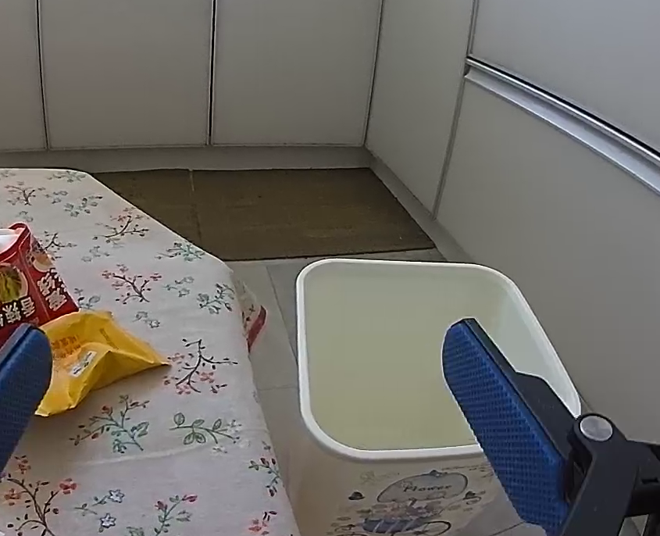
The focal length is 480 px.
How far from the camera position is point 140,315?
0.365 meters

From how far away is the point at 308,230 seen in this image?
1015 mm

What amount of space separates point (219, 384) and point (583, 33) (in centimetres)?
57.9

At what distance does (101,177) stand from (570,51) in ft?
3.388

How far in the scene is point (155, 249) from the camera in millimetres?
455

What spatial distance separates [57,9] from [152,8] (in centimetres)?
21.6

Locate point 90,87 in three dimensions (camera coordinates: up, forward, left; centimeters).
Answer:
(39.8, 93.0, 53.2)

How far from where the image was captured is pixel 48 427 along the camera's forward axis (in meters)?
0.261

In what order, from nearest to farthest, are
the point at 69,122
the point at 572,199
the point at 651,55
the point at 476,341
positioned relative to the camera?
the point at 476,341 < the point at 651,55 < the point at 572,199 < the point at 69,122

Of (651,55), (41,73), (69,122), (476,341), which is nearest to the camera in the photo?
(476,341)

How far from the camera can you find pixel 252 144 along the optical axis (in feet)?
3.740

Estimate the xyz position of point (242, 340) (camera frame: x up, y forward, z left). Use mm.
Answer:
(-58, 373, 67)

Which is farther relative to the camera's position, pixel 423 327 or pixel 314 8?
pixel 314 8

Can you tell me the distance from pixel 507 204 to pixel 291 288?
39.4cm

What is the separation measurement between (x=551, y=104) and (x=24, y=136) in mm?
1094

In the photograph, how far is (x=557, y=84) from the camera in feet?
1.882

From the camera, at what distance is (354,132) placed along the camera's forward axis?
3.942ft

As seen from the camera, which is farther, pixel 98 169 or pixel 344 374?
pixel 98 169

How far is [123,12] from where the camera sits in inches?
33.60

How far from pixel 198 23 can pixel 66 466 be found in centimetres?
95.3

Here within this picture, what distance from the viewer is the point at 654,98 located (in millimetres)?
427

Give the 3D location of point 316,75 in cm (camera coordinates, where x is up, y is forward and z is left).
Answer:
(45.3, 107.9, 2.3)

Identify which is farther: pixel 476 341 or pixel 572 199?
pixel 572 199
